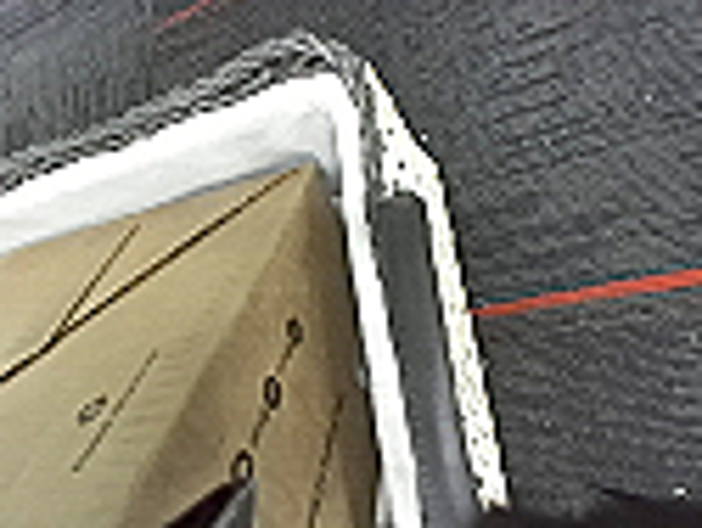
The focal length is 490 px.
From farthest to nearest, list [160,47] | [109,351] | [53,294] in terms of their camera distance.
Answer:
[160,47], [53,294], [109,351]

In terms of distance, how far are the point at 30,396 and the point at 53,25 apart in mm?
533

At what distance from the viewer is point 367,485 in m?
0.225

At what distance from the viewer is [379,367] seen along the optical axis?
175 mm

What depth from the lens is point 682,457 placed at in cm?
28.2

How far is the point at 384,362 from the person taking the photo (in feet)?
0.573

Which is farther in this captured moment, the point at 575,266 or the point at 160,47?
the point at 160,47

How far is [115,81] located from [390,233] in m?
0.447

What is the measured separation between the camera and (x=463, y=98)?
35.8cm

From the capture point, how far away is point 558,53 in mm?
337

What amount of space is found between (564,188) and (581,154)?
0.024 metres

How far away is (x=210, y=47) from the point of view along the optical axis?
0.451 meters

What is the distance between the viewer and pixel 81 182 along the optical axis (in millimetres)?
254

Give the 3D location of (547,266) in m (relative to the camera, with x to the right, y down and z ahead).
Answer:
(0.128, 0.002, 0.322)

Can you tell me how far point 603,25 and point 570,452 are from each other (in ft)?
0.910

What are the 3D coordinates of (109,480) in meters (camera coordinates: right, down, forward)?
(-0.061, 0.055, 0.122)

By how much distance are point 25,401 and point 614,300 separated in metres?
0.312

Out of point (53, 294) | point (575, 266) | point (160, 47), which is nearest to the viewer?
point (53, 294)

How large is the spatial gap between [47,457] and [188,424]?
1.78 inches

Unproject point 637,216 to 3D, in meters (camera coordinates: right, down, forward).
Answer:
(0.177, -0.030, 0.307)

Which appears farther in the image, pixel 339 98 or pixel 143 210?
pixel 143 210

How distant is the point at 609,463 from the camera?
0.968 ft

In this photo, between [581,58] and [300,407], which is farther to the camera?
[581,58]
